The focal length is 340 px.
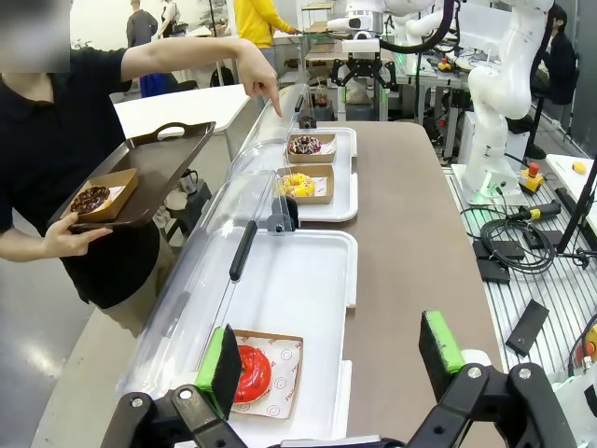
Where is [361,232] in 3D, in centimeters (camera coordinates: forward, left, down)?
(69.7, -13.3, 0.9)

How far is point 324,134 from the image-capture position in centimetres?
99.5

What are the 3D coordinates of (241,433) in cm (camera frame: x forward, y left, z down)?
(40.0, 7.7, 28.0)

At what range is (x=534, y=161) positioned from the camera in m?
2.426

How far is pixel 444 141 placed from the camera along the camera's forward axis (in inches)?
94.71

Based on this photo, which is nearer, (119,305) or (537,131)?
(119,305)

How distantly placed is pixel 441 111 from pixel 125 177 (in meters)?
2.623

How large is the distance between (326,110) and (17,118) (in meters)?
2.374

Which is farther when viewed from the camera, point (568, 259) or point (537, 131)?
point (537, 131)

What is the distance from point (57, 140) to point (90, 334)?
145.8 cm

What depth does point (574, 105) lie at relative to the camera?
2.504 m

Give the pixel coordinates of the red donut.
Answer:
(249,371)

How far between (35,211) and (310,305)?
55.7cm

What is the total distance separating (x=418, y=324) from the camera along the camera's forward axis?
52.0 centimetres

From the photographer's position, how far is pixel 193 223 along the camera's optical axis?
67.84 inches

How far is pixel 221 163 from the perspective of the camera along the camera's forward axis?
268.1 centimetres

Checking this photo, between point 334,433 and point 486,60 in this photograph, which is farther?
point 486,60

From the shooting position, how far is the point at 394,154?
93.4 cm
